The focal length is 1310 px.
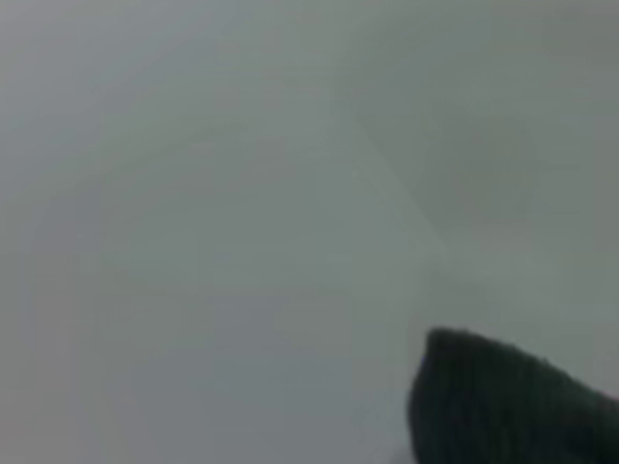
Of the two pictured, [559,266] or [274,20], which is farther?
[274,20]

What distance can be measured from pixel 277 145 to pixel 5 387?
83 millimetres

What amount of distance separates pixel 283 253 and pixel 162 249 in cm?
2.9

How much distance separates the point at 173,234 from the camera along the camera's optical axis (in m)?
0.305

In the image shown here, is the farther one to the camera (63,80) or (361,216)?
(63,80)

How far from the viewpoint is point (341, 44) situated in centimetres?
32.3

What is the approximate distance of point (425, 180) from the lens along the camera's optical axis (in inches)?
11.66

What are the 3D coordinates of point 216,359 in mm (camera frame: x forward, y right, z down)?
(285, -20, 28)

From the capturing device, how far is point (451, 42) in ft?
1.033

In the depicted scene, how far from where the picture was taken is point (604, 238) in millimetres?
277

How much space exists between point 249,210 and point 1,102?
0.262ft

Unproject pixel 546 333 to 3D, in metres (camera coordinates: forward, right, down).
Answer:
(0.269, 0.049, 0.021)

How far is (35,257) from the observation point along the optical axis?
312mm

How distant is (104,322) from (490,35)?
0.371 ft

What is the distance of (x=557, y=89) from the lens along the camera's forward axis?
0.300m

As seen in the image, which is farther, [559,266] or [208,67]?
[208,67]

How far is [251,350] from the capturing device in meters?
0.284

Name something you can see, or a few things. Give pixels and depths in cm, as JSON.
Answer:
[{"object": "table", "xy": [95, 242], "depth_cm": 31.0}]
